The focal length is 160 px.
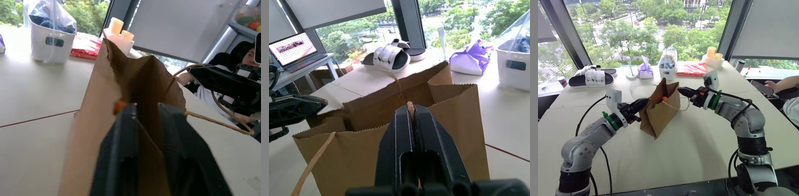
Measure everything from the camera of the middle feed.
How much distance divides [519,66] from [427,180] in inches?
13.53

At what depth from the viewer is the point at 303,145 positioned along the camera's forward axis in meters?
0.141

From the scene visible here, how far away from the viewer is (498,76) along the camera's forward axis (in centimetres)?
35.8

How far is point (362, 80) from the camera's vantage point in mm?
620

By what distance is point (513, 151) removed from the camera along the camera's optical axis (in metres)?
0.233

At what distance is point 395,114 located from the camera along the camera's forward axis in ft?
0.276

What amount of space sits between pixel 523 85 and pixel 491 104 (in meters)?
0.073

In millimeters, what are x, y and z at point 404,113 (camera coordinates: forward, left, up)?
(85, -3, -8)

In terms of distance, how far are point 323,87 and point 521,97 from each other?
680 millimetres

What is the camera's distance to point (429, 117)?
0.079 m

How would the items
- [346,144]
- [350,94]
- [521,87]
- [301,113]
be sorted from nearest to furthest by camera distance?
[346,144], [301,113], [521,87], [350,94]

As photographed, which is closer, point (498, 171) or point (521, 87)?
point (498, 171)

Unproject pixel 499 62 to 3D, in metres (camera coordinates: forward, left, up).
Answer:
(0.339, -0.216, 0.076)

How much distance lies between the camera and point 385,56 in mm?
582

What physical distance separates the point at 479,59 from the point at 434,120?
0.415m

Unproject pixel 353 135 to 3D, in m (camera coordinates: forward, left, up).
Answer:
(0.130, 0.035, -0.030)

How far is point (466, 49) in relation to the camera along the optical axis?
433 mm

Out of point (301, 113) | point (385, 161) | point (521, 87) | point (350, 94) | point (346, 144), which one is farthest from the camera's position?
point (350, 94)

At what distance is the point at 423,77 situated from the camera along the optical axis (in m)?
0.189

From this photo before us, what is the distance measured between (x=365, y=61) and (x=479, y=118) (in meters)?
0.660

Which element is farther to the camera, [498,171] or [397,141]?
[498,171]

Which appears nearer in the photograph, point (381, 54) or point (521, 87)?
point (521, 87)
